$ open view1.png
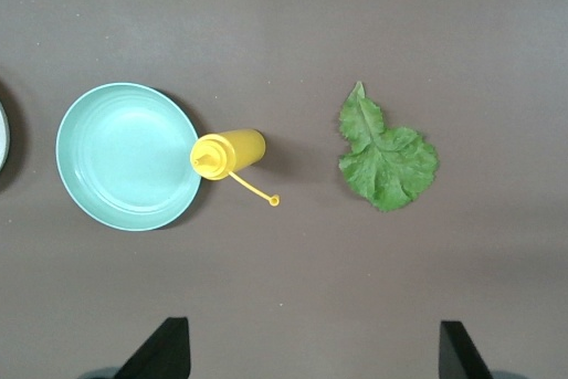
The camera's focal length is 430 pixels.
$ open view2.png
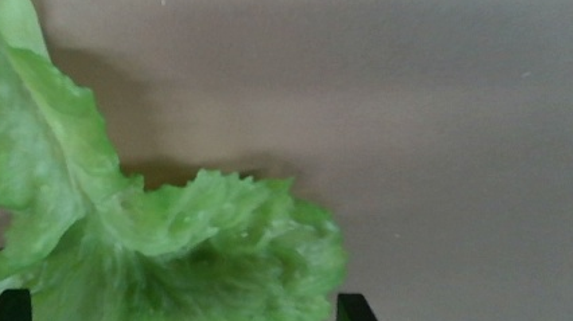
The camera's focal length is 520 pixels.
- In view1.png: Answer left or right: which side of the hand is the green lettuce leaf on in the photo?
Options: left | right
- right
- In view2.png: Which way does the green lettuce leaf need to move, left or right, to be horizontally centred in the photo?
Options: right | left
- right
